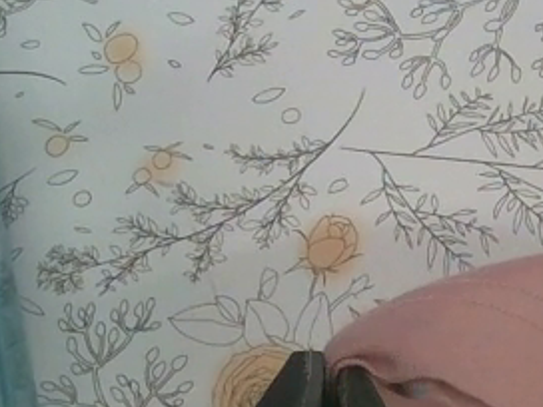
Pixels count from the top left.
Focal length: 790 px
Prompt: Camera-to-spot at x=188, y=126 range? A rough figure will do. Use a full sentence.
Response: In camera coordinates, the spot at x=188, y=126 has a depth of 28 cm.

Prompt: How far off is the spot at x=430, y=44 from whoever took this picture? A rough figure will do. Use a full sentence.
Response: The camera is separated from the spot at x=430, y=44 by 27 cm.

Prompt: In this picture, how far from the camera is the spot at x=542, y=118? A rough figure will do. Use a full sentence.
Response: The spot at x=542, y=118 has a depth from the camera of 26 cm.

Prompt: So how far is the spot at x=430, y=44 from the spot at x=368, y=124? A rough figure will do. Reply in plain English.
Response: Straight-line distance, the spot at x=430, y=44 to the spot at x=368, y=124: 4 cm.

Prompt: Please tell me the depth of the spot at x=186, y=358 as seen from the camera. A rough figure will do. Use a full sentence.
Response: The depth of the spot at x=186, y=358 is 26 cm.

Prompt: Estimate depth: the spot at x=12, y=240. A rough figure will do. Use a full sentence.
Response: The spot at x=12, y=240 has a depth from the camera of 28 cm.

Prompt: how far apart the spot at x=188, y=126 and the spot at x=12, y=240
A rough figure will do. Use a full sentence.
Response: distance from the spot at x=188, y=126 to the spot at x=12, y=240 is roughly 7 cm

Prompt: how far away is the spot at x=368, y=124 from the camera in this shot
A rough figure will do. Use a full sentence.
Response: From the lens, the spot at x=368, y=124 is about 27 cm away.

